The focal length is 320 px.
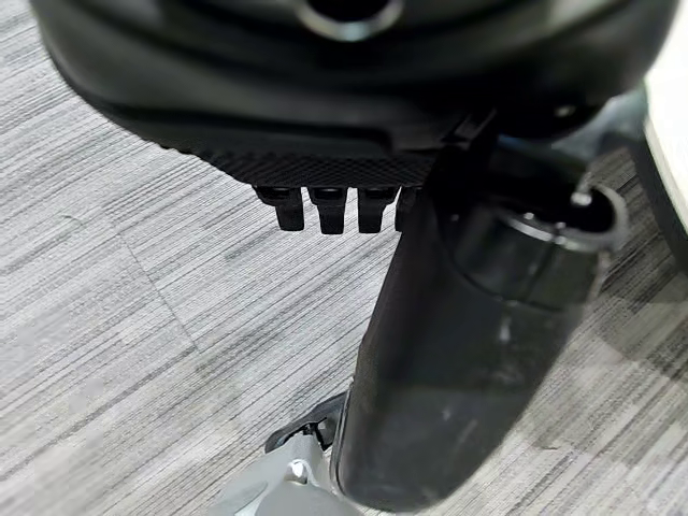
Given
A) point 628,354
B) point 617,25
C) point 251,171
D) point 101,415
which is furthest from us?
point 628,354

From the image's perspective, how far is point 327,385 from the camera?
0.57 meters

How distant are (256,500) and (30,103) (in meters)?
0.82

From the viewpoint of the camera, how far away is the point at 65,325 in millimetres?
541

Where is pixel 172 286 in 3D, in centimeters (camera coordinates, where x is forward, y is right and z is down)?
(56.9, -32.5, 2.5)

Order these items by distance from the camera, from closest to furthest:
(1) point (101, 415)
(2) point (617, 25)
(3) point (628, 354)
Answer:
(2) point (617, 25) < (1) point (101, 415) < (3) point (628, 354)

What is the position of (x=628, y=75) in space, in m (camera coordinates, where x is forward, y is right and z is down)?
(0.048, 0.040, -0.029)

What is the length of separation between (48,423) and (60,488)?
103 millimetres

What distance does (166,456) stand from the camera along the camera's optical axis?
523mm

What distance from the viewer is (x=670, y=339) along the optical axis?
25.62 inches

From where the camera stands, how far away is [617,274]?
2.163 feet

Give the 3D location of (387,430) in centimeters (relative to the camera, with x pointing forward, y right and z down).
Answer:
(7.4, 0.7, 3.6)

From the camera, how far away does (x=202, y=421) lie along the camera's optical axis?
53.7cm

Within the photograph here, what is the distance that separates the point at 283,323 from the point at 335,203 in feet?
1.55

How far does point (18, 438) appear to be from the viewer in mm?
505

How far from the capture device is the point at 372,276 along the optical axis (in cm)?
60.9

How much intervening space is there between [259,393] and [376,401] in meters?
0.54

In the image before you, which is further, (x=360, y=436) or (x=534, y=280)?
(x=360, y=436)

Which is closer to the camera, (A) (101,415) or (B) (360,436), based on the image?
(B) (360,436)

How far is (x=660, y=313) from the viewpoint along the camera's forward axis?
65.7 centimetres

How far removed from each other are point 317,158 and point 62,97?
83.6cm

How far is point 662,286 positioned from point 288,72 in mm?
889

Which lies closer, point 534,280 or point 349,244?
point 534,280
